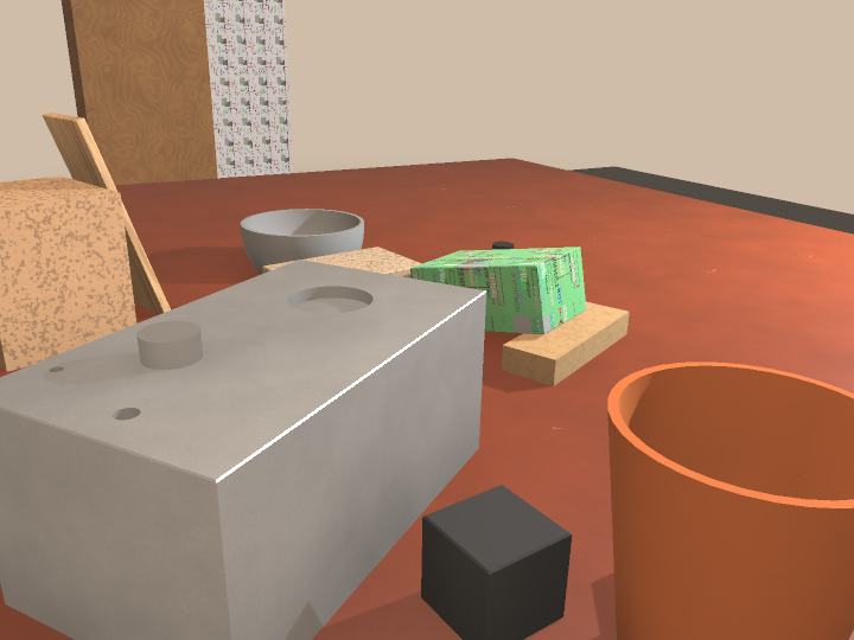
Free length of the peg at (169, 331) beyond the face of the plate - 0.9 cm
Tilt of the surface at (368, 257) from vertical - 90 degrees
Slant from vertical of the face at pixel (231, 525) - 0 degrees
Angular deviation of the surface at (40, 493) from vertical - 0 degrees
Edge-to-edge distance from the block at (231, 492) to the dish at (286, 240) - 20.3 cm
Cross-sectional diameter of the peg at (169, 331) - 2.0 cm
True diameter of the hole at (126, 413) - 0.8 cm
